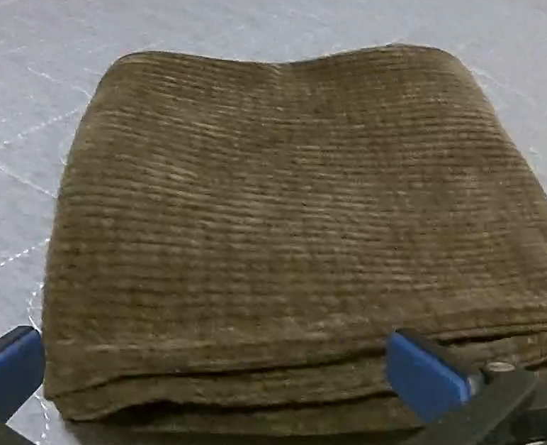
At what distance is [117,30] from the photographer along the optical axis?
528mm

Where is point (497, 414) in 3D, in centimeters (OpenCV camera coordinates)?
(3.9, 3.3, 8.1)

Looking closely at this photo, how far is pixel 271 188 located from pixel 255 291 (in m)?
0.074

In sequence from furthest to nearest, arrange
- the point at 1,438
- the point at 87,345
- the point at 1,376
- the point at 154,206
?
the point at 154,206, the point at 87,345, the point at 1,376, the point at 1,438

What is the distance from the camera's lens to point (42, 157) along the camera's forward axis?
372 mm

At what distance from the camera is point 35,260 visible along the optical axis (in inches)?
12.05

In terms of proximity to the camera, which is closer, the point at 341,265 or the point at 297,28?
the point at 341,265

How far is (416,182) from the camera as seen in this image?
31.8 cm

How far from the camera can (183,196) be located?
0.879ft

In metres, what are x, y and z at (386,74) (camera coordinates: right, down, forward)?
(0.083, -0.107, 0.368)

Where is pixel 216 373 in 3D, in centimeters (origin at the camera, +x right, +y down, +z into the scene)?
(-2.3, 6.2, 21.1)

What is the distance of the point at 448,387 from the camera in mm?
108

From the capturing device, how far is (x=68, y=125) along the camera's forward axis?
0.403m

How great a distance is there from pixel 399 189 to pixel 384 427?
5.72 inches

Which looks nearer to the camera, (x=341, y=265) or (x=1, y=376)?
(x=1, y=376)

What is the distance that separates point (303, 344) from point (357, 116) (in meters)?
0.183

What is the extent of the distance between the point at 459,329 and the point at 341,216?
95mm

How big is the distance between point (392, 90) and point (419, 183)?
79 mm

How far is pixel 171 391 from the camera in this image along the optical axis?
204 mm

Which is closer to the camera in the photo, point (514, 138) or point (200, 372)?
point (200, 372)

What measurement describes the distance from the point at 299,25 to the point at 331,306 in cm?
42.6

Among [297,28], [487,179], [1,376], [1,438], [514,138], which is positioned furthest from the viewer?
[297,28]

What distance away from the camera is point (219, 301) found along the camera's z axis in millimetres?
232
